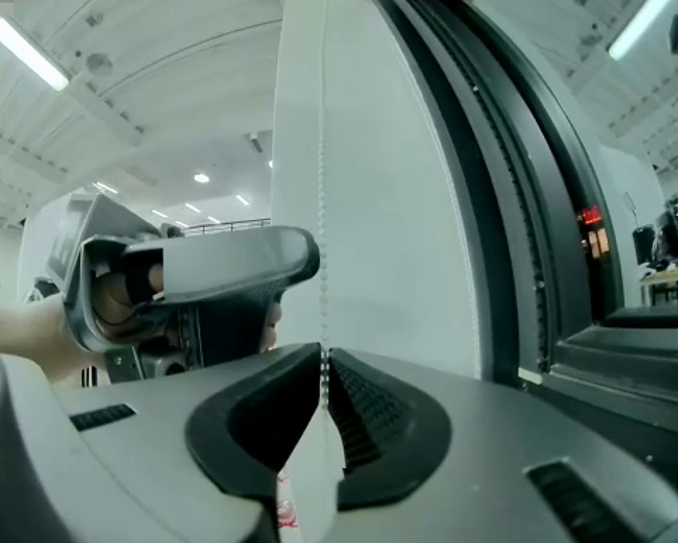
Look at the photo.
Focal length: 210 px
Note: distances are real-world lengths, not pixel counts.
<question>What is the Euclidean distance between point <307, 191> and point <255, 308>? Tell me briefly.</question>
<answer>Straight-line distance, point <307, 191> to point <255, 308>: 0.18 m.</answer>
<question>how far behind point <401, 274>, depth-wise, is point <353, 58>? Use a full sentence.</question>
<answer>Behind point <401, 274>, at a greater camera distance, sits point <353, 58>, by 0.04 m.</answer>
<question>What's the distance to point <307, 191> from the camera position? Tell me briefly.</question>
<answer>In camera coordinates, point <307, 191> has a depth of 0.25 m.</answer>
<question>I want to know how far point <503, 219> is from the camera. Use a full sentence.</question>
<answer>In this image, the depth of point <503, 219> is roughly 0.21 m.</answer>
